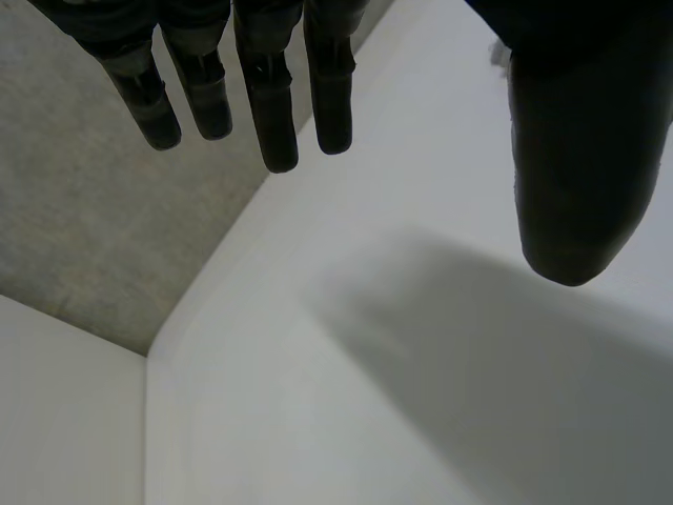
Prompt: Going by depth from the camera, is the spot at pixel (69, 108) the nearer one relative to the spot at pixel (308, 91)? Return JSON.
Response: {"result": true}

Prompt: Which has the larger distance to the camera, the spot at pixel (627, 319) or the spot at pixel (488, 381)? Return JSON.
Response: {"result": "spot at pixel (488, 381)"}

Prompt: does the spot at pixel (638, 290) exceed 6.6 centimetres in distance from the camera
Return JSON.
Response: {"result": true}

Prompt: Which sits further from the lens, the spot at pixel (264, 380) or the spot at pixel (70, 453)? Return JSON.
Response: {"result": "spot at pixel (70, 453)"}

